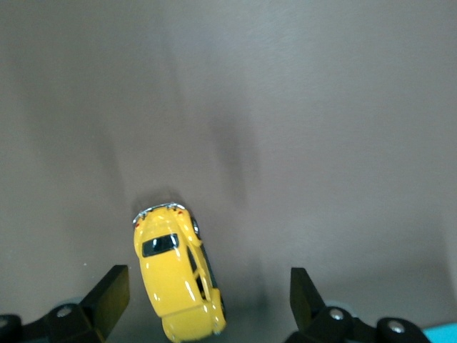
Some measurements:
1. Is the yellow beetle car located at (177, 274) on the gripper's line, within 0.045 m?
yes
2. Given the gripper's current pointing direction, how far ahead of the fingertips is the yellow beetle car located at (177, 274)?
about 2 cm
